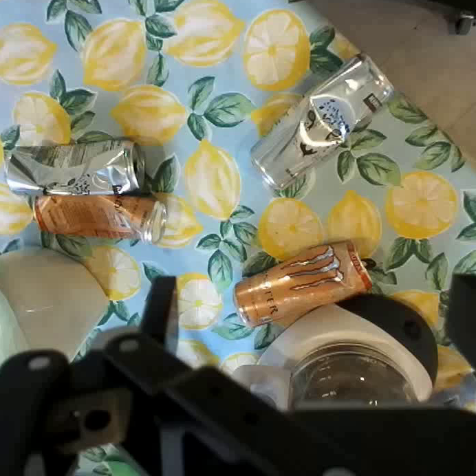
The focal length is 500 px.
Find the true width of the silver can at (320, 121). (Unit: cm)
around 6.2 centimeters
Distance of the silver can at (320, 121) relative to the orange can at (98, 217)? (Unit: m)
around 0.283 meters
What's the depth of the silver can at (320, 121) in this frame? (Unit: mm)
around 498 millimeters
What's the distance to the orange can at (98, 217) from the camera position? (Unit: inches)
around 23.8 inches
